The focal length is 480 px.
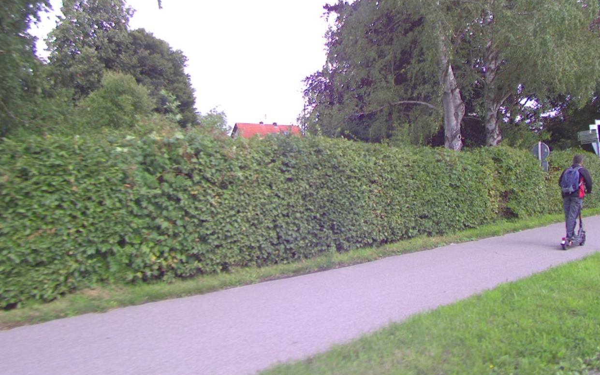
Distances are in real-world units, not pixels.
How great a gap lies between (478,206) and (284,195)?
7001mm

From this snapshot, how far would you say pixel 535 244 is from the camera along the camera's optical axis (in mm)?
11145

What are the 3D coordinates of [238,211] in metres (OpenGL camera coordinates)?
(-1.05, -0.39, -8.16)

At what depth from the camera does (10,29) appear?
6598 mm

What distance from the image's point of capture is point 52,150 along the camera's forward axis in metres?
6.55

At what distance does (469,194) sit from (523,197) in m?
3.67

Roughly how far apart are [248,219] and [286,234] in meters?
0.87

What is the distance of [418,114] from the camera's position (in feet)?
66.2

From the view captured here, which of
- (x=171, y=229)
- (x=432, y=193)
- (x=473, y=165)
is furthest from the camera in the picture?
(x=473, y=165)

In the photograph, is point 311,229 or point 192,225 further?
point 311,229

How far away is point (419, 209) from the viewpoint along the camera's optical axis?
11611 millimetres

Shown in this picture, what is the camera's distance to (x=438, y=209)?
1218 cm

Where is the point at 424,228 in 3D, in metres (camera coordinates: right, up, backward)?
(3.03, -0.96, -11.91)

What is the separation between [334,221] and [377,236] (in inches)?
53.6

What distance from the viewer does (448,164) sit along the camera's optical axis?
42.2 ft

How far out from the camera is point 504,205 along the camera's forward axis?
14875 mm

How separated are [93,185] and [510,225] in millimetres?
11564

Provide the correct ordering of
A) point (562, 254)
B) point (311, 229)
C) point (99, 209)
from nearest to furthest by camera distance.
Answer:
1. point (99, 209)
2. point (311, 229)
3. point (562, 254)

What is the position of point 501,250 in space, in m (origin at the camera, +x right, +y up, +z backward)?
(4.24, -1.28, -10.32)

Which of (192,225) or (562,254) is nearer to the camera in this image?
(192,225)

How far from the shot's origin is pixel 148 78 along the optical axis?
51664 millimetres

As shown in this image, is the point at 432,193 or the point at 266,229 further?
the point at 432,193

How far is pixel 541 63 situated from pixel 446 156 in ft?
18.0
